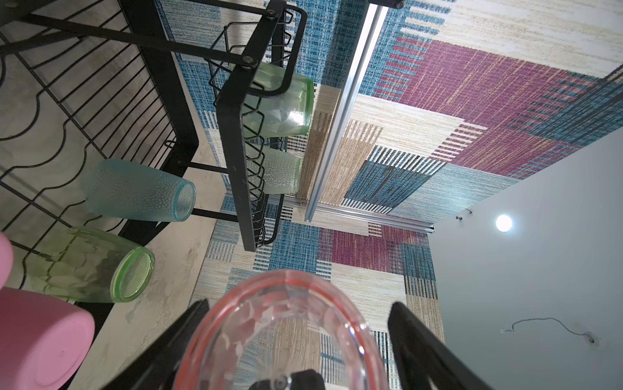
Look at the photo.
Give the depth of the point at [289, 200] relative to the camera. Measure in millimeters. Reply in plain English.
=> 990 millimeters.
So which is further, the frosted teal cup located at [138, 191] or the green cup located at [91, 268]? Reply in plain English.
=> I think the frosted teal cup.
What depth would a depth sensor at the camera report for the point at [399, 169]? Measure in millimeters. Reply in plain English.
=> About 693 millimeters from the camera.
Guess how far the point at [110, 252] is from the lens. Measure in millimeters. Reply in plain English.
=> 262 millimeters from the camera.
